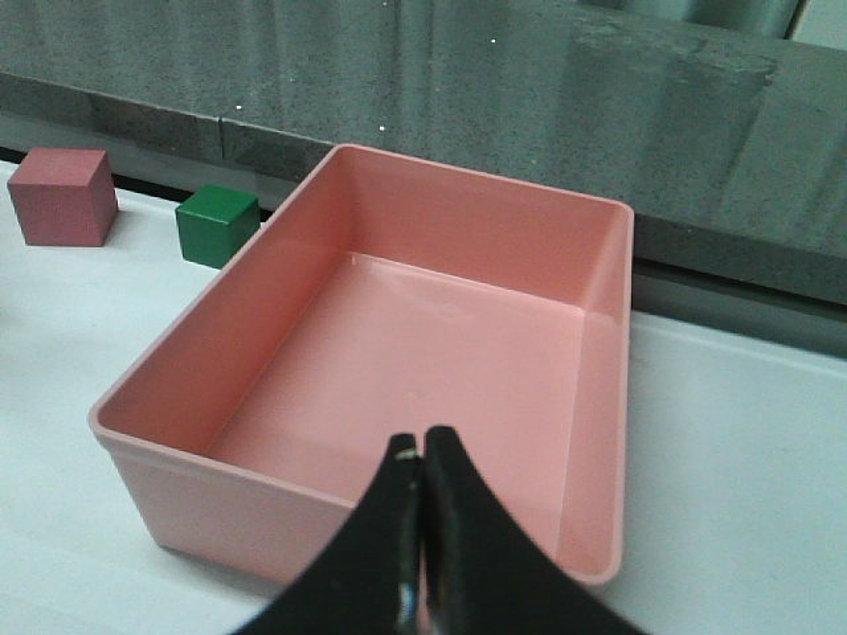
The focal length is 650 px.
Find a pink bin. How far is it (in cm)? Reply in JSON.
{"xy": [413, 294], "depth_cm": 54.6}
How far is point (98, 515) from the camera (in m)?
0.368
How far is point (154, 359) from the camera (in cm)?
33.0
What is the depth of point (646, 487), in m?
0.423
